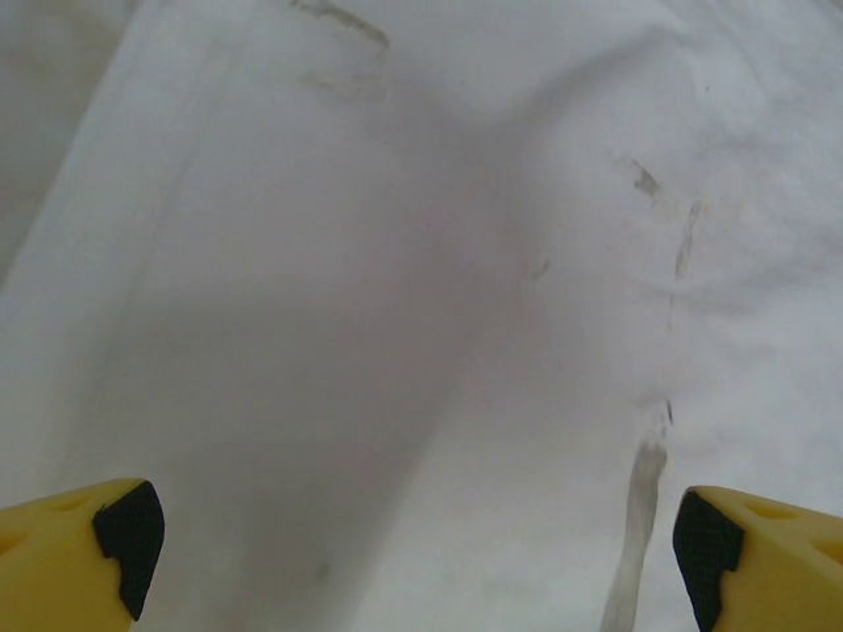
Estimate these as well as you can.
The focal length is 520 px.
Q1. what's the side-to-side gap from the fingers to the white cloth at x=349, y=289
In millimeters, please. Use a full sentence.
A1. Laterally, the white cloth at x=349, y=289 lies away from the gripper tips by 18 mm left.

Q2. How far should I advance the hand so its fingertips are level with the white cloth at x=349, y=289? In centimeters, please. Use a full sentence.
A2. The axial distance from the jaws to the white cloth at x=349, y=289 is 5.7 cm.

